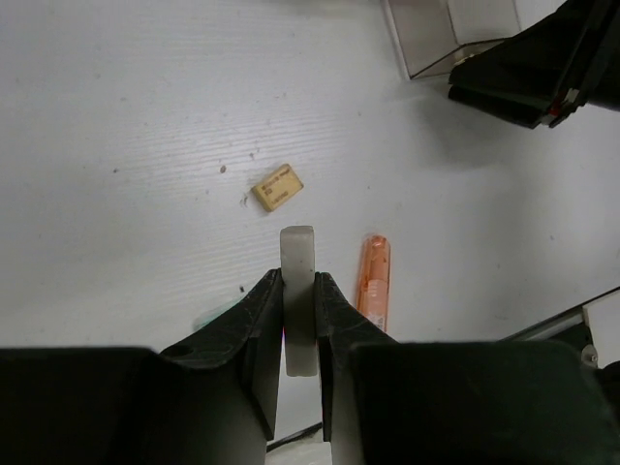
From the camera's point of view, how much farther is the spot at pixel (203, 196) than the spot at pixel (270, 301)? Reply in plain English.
The spot at pixel (203, 196) is farther from the camera than the spot at pixel (270, 301) by 16.2 cm.
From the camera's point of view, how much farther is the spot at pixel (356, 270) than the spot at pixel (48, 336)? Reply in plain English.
The spot at pixel (356, 270) is farther from the camera than the spot at pixel (48, 336) by 8.8 cm.
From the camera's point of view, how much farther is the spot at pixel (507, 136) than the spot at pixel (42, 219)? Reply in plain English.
The spot at pixel (507, 136) is farther from the camera than the spot at pixel (42, 219) by 16.8 cm.
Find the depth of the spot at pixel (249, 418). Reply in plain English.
In camera coordinates, the spot at pixel (249, 418) has a depth of 7.1 cm.
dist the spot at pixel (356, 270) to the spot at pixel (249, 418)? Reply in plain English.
The Euclidean distance from the spot at pixel (356, 270) to the spot at pixel (249, 418) measures 25.2 cm.
